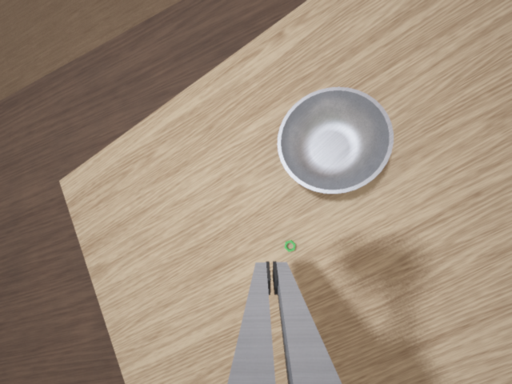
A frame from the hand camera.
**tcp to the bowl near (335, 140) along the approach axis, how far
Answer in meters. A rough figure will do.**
0.10 m.

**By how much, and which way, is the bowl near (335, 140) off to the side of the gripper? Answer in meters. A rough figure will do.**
Right: 0.07 m.

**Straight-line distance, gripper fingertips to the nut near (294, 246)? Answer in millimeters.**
71 mm.

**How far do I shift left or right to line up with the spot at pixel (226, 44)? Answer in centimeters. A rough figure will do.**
Left: 4 cm.

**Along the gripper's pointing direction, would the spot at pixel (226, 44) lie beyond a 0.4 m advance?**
No.

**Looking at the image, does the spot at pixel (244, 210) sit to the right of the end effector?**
No.

